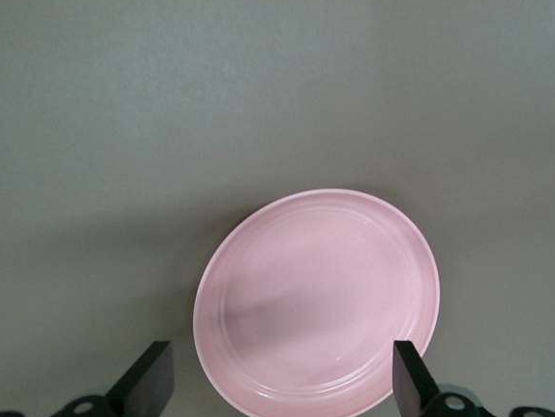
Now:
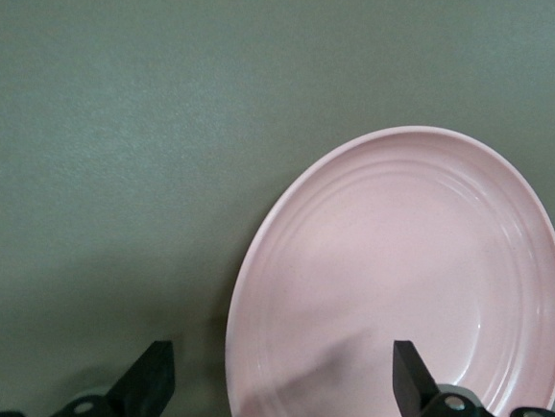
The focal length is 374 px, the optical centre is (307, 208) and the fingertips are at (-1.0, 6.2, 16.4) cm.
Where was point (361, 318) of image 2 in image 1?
[292, 286]
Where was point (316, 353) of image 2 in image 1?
[254, 302]
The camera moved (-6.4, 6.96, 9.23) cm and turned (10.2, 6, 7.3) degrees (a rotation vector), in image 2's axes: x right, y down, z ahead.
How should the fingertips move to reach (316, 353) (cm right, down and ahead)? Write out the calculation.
Same point in image 1: (254, 302)
Lens distortion: small
Without the rotation = (254, 302) rotated by (-10.2, -6, -7.3) degrees = (226, 389)
Parallax in x = 226 − 316 = -90 px
Pixels from centre = 226 − 307 = -81 px
Depth = (focal length × move right − pixels from centre × move ahead) ÷ parallax = (374 × (-6.4) − (-81) × 9.23) ÷ (-90) = (-2393.6 − (-747.63)) ÷ (-90) = -1645.97 ÷ (-90) = 18.3 cm
Right of the camera = (x − centre x) × depth ÷ focal length = (316 − 307) × 18.3 ÷ 374 = 0.4 cm
Down from the camera = (y − centre y) × depth ÷ focal length = (353 − 208) × 18.3 ÷ 374 = 7.1 cm
From the fingertips = (right, down, depth) − fingertips = (0.4, 7.1, 18.3) − (-1.0, 6.2, 16.4) = (1.4, 0.9, 1.9) cm
Between the fingers? no
